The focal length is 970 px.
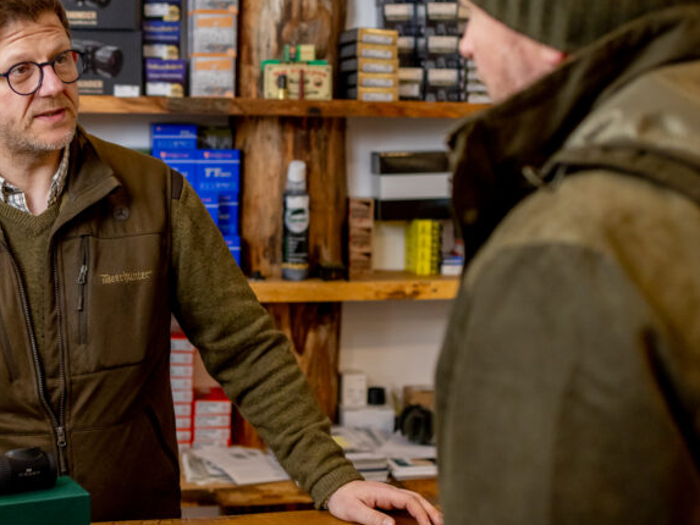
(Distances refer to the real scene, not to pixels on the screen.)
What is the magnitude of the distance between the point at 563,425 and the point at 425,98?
269 centimetres

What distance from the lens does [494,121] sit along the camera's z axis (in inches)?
33.3

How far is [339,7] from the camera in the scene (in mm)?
3238

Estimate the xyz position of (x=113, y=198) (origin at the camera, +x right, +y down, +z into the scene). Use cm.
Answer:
(-47, -13, 190)

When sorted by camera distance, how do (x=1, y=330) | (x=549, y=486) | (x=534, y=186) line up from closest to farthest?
(x=549, y=486)
(x=534, y=186)
(x=1, y=330)

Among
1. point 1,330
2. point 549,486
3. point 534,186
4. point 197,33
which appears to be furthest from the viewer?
point 197,33

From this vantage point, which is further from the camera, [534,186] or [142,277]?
[142,277]

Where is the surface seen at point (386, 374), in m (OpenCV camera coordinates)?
(0.13, 0.41, 3.57)

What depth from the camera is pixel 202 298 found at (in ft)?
6.37

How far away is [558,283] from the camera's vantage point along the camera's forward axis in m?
0.70

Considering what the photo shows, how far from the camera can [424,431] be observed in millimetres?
3279

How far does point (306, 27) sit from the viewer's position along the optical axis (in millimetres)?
3164

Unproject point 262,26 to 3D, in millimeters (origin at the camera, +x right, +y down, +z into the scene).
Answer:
(-286, -769, 3131)

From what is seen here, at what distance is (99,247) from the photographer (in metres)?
1.86

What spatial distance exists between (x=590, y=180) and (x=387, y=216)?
261cm

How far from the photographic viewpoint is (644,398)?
2.24 feet

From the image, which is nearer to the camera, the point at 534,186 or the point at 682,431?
the point at 682,431

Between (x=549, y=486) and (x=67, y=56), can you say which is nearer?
(x=549, y=486)

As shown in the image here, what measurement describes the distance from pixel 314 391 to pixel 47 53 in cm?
180

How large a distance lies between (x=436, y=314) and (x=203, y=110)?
47.7 inches

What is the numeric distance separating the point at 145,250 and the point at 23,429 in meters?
0.41

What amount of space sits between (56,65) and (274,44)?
1349 mm

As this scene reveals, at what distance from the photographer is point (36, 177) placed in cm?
188
